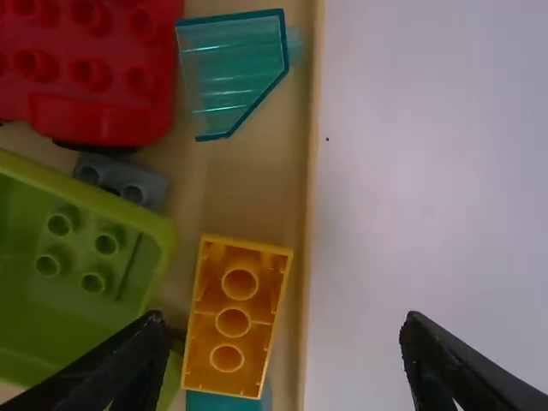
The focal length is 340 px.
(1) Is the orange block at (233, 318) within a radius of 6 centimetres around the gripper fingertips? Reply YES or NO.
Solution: YES
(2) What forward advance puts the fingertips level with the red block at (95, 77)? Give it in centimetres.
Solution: Something like 3.1 centimetres.
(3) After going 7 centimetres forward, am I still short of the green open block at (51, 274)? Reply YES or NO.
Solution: NO
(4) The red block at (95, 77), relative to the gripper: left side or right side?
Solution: Left, that's it.
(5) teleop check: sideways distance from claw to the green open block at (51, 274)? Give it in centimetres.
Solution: 8.5 centimetres to the left.
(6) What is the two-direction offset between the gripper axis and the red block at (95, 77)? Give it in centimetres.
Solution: Go 5.3 centimetres to the left and 6.5 centimetres up.
